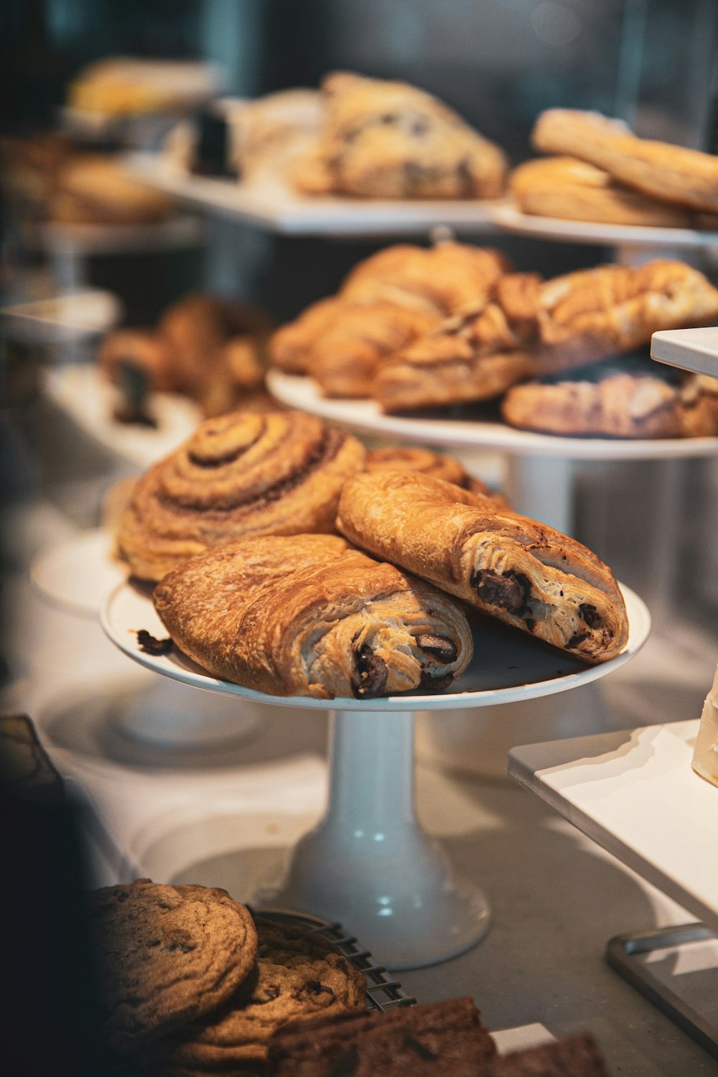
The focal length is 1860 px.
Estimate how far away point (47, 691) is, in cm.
132.0
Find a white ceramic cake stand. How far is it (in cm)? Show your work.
Pixel: (380, 785)
Opposite edges: (100, 613), (487, 906)
Size in pixels = √((487 - 100)² + (906 - 613)²) = 485 px
Actual size ≈ 25.7 cm
Depth = focal length · actual size / size in pixels = 1860 · 25.7 / 485 = 98.6 cm
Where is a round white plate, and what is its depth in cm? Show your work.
Pixel: (479, 686)
Opposite edges: (105, 630), (621, 665)
Size in pixels = √((621 - 105)² + (665 - 630)²) = 517 px
Actual size ≈ 23.8 cm
Depth = focal length · actual size / size in pixels = 1860 · 23.8 / 517 = 85.6 cm
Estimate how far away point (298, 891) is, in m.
0.999
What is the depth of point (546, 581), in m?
0.824
